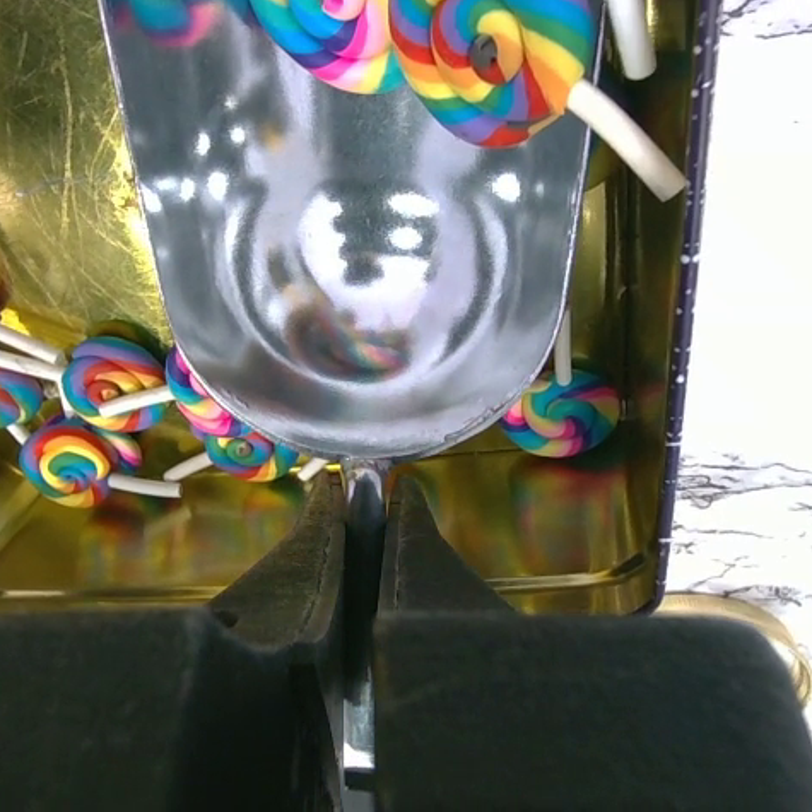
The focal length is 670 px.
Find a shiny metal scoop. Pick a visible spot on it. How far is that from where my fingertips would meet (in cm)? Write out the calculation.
Where the fingertips would meet: pixel (375, 494), depth ~ 14.9 cm
Shiny metal scoop: pixel (361, 265), depth ~ 10.1 cm
Forward = object depth - fingertip depth = 10.1 - 14.9 = -4.8 cm
Right of the fingertips ~ 0.0 cm
Down from the fingertips ~ -4.1 cm
Straight-line distance = sqrt(forward**2 + right**2 + down**2) = sqrt((-4.8)**2 + 0.0**2 + (-4.1)**2) = 6.3 cm
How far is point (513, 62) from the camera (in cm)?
9.0
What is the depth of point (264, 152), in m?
0.095
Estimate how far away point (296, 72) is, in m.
0.092
